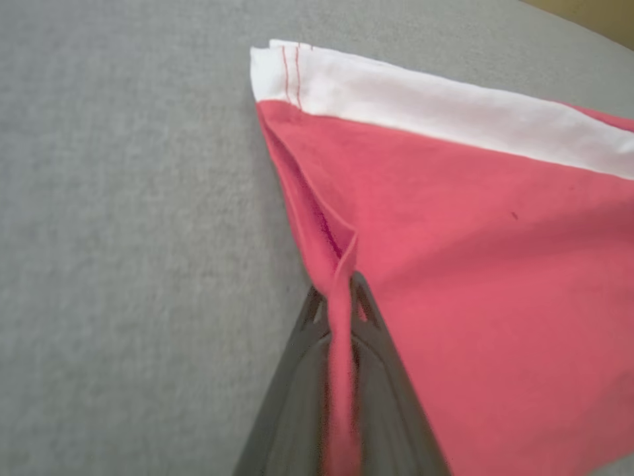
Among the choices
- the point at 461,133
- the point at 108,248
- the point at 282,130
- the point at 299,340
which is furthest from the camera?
the point at 461,133

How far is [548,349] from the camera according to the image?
11.3 centimetres

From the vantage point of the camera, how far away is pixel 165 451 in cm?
8.4

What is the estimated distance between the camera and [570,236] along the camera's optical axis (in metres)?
0.133

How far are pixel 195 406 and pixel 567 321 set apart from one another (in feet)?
0.456

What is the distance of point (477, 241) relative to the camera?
0.121m

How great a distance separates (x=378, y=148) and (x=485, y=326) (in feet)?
0.263

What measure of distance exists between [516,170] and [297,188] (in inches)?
3.83

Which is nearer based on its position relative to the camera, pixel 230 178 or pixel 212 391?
pixel 212 391

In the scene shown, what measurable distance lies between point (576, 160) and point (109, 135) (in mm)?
196

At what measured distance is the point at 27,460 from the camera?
7.6cm

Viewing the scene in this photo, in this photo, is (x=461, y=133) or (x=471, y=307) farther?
(x=461, y=133)

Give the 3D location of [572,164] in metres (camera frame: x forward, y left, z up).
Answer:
(0.144, -0.121, 0.035)

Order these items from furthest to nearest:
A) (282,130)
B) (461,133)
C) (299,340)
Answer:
(461,133) > (282,130) > (299,340)

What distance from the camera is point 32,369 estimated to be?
0.083m

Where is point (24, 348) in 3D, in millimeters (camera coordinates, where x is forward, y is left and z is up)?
(84, 76, -28)

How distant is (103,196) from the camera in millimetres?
104

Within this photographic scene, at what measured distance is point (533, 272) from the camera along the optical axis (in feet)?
0.420

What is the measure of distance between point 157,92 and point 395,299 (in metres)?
0.116

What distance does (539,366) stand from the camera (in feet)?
0.357

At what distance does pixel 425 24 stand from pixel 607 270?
17.3 centimetres

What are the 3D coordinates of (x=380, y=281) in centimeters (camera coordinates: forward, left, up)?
(11.1, -2.2, -1.5)
